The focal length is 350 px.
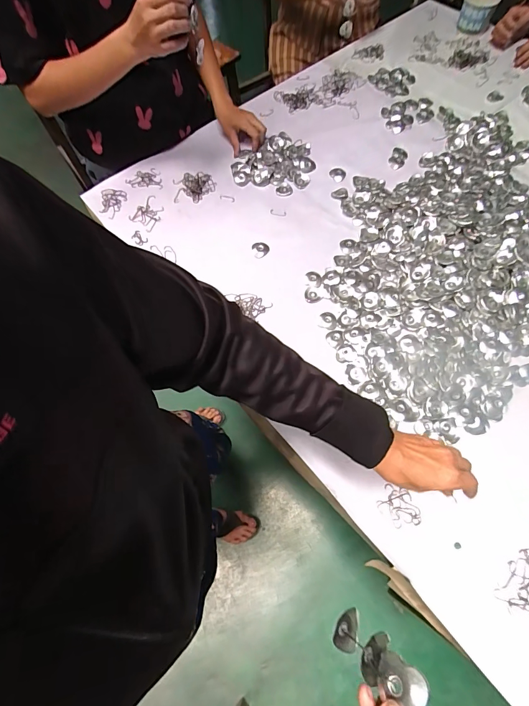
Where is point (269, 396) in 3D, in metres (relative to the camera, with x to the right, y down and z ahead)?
(0.005, 0.044, 0.355)

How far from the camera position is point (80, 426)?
7.15 inches

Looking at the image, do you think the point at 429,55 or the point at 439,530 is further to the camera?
the point at 429,55

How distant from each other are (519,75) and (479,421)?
99.1 centimetres

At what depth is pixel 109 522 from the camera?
0.206m

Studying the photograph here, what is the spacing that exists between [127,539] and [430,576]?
0.444m

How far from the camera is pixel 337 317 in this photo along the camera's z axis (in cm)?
64.4

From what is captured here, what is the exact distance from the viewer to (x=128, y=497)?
0.213m

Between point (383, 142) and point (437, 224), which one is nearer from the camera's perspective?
point (437, 224)

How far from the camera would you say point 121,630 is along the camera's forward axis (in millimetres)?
218

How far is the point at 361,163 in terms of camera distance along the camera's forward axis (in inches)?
31.73

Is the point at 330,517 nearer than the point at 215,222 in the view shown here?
No

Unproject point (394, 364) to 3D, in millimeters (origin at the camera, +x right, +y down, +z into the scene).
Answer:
(220, 19, 595)

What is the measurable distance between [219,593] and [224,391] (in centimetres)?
105.0

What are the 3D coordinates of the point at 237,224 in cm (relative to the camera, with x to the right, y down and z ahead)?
(-5.8, -27.5, 74.8)

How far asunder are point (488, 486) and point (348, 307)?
35.3cm

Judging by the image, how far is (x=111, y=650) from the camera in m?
0.212

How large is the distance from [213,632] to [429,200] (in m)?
1.330

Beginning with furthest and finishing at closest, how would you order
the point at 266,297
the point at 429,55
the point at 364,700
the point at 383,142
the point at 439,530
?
the point at 429,55 > the point at 383,142 > the point at 266,297 > the point at 439,530 > the point at 364,700

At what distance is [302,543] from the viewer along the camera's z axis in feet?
3.847

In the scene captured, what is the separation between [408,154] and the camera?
814mm

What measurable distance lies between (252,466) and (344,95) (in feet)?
3.844

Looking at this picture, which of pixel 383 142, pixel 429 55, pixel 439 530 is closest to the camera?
pixel 439 530
